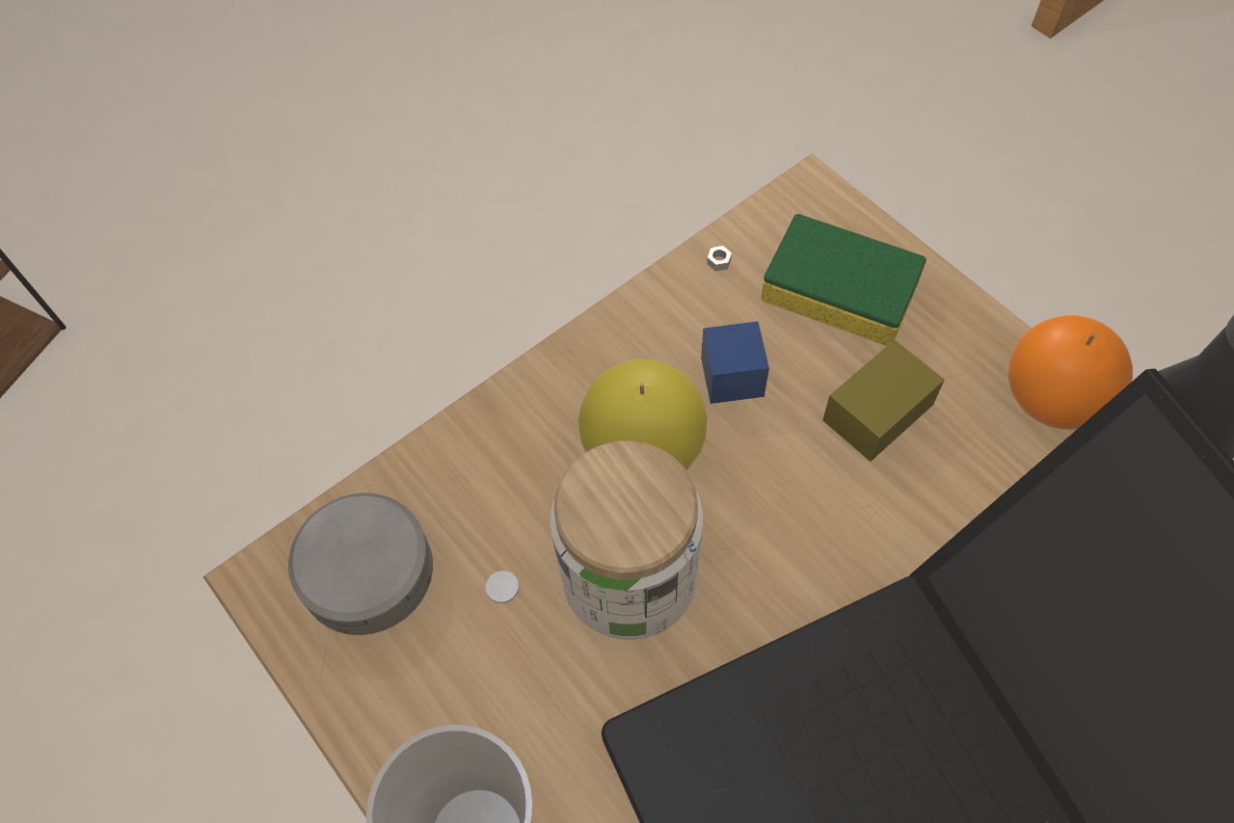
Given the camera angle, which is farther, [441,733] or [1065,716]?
[1065,716]

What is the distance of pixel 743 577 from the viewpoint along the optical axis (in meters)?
0.69

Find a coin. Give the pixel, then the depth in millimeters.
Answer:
(501, 587), 687 millimeters

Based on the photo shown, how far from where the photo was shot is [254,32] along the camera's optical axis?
7.556 feet

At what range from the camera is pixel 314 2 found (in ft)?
7.69

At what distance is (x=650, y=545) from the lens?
1.900 ft

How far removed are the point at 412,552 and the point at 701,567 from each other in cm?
18.2

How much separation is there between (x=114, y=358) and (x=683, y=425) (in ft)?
5.07

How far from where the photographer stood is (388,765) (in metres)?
0.54

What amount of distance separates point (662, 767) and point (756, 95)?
1.78 m

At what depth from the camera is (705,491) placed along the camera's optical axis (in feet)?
2.36

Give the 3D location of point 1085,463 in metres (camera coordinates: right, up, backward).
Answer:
(0.247, -0.027, -0.570)

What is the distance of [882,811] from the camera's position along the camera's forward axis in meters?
0.60

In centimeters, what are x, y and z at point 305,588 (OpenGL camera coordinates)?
(-18.9, -10.7, -65.6)

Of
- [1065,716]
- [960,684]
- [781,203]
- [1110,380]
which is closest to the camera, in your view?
[1065,716]

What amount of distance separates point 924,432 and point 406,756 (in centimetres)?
40.0

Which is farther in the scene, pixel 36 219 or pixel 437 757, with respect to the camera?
pixel 36 219

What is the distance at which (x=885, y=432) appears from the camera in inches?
27.47

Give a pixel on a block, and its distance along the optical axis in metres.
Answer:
[734,362], 0.722 metres
